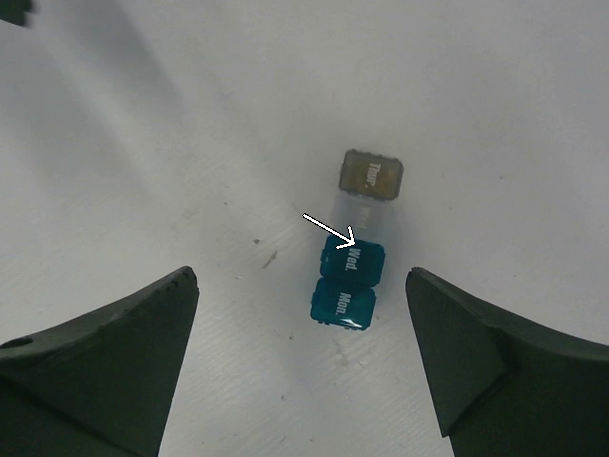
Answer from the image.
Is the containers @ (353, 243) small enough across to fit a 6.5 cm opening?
yes
